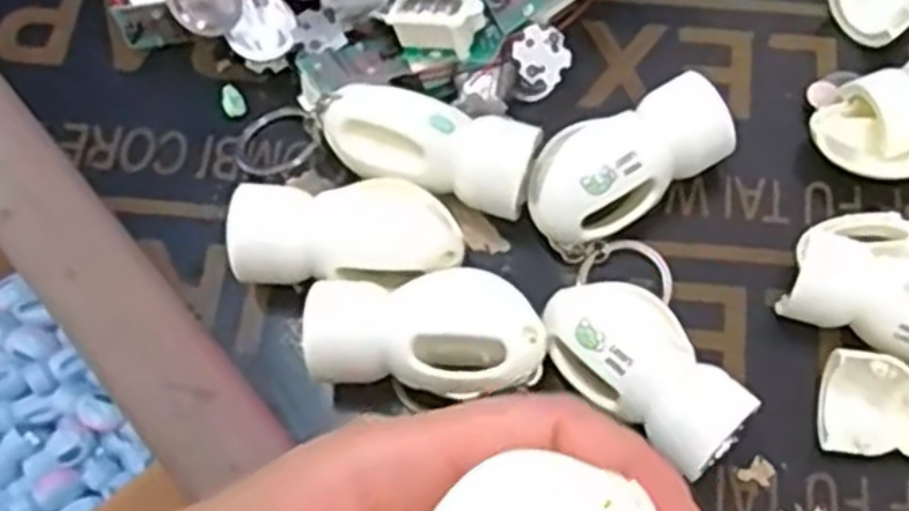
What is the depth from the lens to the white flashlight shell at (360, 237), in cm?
29.8
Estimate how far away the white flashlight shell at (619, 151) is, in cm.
30.6
